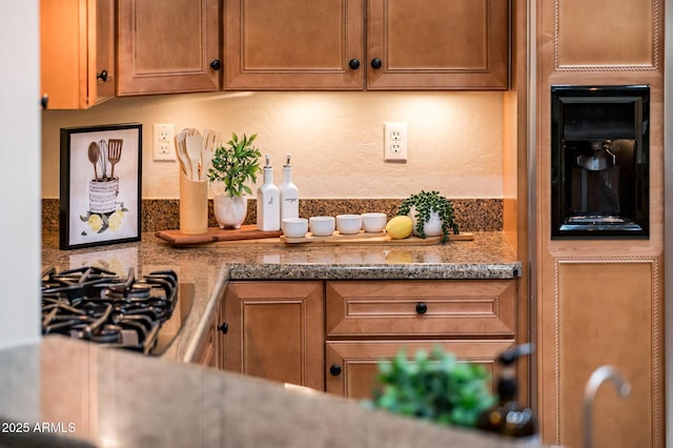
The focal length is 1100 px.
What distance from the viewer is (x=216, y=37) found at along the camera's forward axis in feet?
11.7

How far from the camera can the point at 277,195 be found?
12.2ft

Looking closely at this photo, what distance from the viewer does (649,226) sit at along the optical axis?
3271 mm

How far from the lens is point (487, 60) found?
11.5ft

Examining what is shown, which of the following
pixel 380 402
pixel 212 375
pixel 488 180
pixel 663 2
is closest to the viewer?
pixel 380 402

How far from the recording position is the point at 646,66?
324 centimetres

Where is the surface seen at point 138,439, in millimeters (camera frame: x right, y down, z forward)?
(-224, 243, 1247)

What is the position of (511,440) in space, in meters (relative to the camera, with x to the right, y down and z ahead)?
(0.19, 0.23, 1.17)

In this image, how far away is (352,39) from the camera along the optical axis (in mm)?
3525

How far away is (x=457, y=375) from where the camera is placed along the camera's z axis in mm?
1158

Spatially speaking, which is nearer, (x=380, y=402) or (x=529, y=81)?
(x=380, y=402)

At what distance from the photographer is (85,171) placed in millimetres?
3471

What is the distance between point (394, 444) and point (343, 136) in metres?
2.78

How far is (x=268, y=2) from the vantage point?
354 cm

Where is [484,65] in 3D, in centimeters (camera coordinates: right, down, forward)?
(47, -50, 351)

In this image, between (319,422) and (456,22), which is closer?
(319,422)

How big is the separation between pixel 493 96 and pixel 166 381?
257 cm

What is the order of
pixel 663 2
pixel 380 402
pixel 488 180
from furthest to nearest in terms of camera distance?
pixel 488 180 > pixel 663 2 > pixel 380 402

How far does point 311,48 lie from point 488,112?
2.31ft

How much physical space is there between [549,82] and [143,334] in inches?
64.8

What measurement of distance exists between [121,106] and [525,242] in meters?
1.50

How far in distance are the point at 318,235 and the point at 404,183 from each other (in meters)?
0.43

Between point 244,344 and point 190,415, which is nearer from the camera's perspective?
point 190,415
